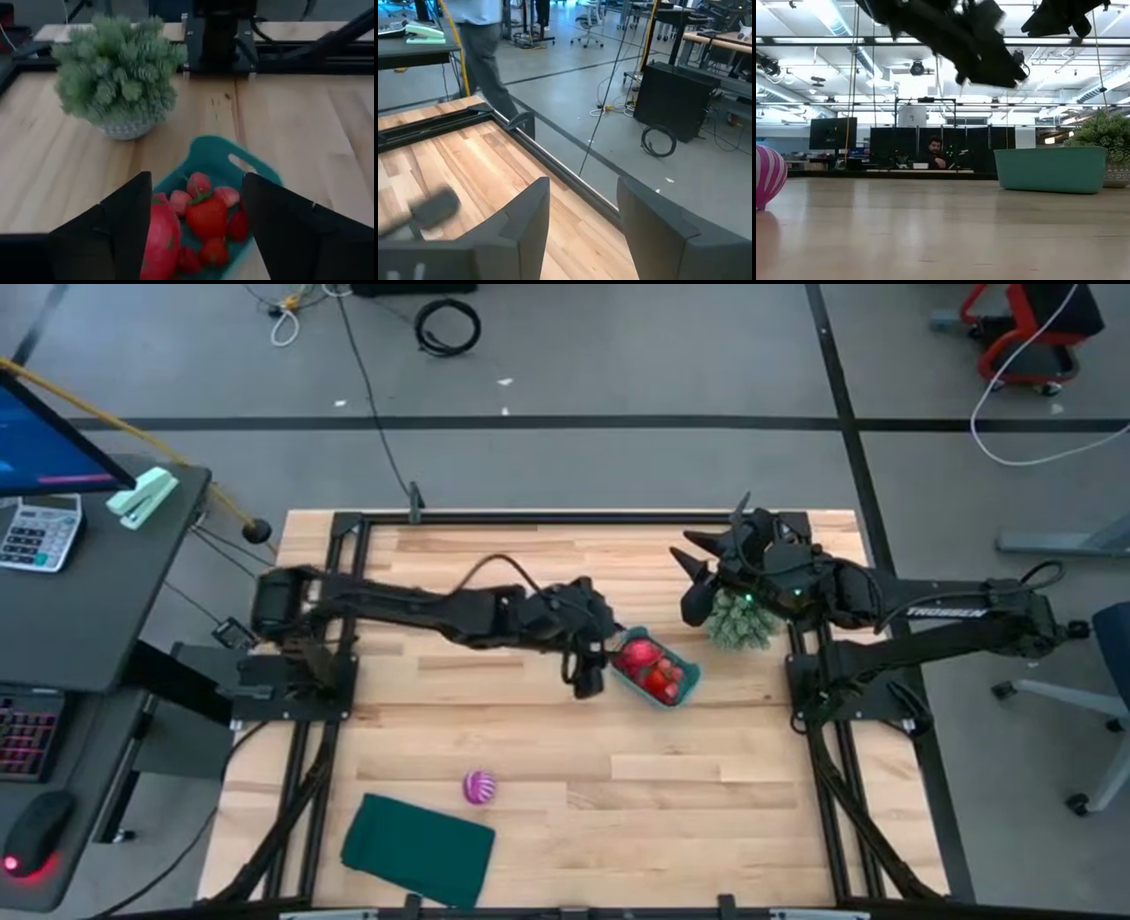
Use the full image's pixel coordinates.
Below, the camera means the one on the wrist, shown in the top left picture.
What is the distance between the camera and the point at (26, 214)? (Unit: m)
0.271 meters.
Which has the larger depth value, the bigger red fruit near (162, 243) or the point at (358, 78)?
The point at (358, 78).
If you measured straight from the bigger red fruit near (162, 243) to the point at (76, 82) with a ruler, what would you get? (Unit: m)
0.178 meters.
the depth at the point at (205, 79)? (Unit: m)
0.422 meters.
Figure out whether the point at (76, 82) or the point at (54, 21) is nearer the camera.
The point at (76, 82).
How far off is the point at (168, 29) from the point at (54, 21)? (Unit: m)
2.299 meters.
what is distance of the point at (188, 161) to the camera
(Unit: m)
0.270 meters.
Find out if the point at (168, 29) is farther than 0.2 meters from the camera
Yes.
